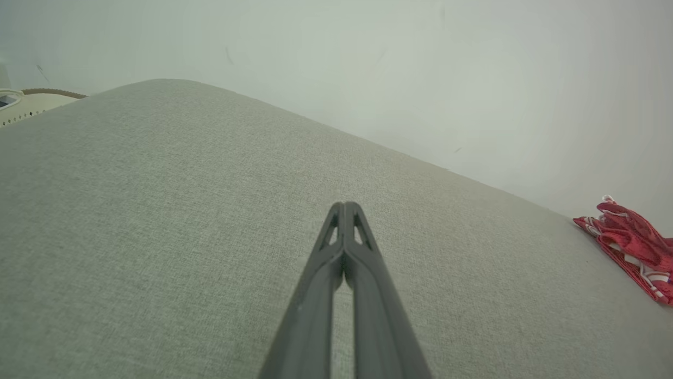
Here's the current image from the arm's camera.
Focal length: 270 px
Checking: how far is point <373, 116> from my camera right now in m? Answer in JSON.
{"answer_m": 0.575}
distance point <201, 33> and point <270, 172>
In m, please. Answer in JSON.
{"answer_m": 0.434}
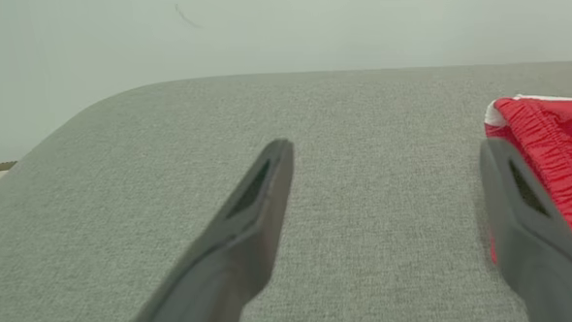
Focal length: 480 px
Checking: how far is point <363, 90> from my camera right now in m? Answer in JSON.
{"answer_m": 0.384}
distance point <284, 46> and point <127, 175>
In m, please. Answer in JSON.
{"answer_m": 0.311}
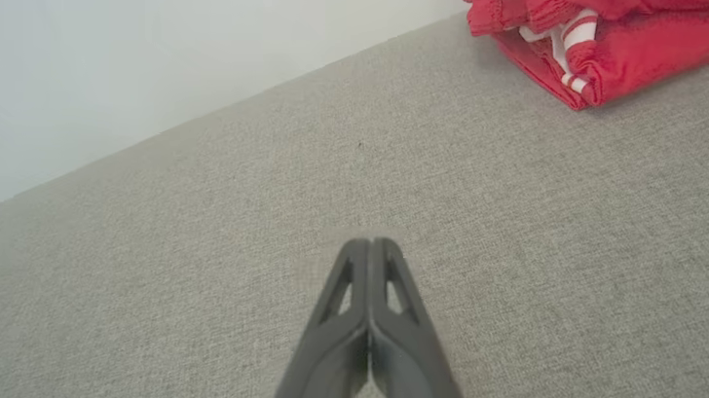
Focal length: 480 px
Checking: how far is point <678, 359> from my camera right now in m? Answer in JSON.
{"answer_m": 0.134}
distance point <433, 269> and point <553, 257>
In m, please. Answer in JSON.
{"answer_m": 0.045}
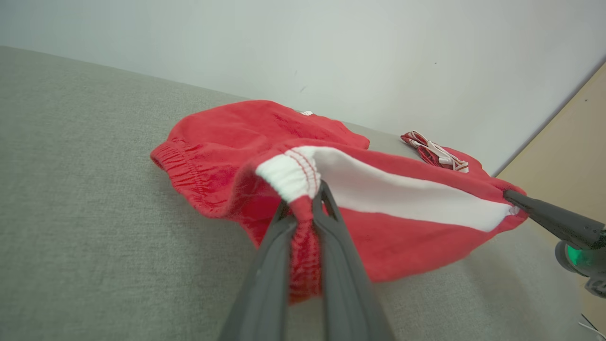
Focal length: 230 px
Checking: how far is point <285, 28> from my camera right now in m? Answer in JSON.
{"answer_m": 0.486}
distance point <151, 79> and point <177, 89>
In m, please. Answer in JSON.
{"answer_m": 0.038}
